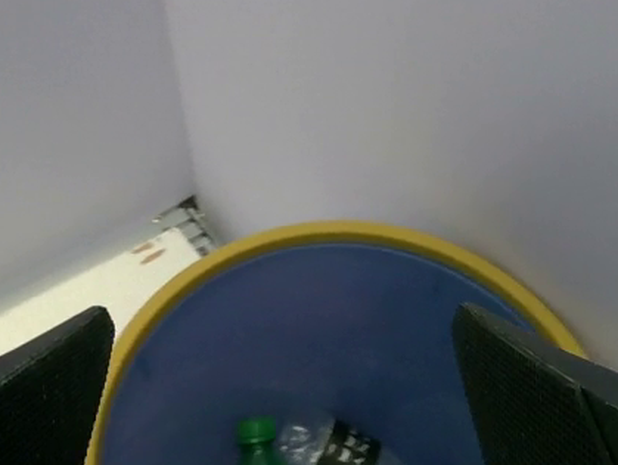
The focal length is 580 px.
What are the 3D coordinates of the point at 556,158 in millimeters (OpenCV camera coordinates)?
(117, -35, 277)

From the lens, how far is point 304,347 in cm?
40.5

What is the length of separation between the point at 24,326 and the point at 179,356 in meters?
0.36

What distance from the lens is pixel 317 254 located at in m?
0.35

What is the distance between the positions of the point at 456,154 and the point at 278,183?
231mm

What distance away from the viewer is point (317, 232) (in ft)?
1.12

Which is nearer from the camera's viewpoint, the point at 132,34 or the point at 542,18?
the point at 542,18

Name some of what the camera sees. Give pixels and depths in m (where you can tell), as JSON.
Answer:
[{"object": "dark-labelled clear bottle", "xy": [357, 462]}, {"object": "bin", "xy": [291, 235], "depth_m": 0.340}]

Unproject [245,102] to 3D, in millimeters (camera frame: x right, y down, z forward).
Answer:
(-57, -115, 513)

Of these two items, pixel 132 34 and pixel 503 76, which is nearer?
pixel 503 76

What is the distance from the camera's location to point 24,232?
61.2cm

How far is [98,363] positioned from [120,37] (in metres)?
0.48

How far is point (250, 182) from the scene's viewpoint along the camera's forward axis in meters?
0.58

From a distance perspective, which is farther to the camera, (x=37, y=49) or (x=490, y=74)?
(x=37, y=49)

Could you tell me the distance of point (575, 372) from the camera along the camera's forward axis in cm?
9.6

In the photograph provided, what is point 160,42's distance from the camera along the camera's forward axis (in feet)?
1.90

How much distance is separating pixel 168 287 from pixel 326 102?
0.581 feet

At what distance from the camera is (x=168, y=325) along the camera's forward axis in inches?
12.50
